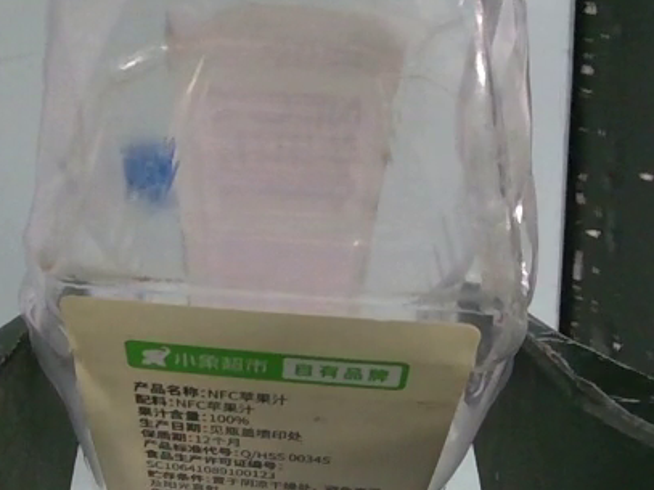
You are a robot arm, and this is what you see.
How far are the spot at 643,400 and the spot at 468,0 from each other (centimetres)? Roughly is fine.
31 cm
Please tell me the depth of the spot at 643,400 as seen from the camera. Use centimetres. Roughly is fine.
8 cm
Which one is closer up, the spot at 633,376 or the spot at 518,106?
the spot at 633,376
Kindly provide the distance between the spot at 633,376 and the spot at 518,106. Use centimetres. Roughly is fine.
28 cm
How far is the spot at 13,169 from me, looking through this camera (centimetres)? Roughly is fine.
37 cm
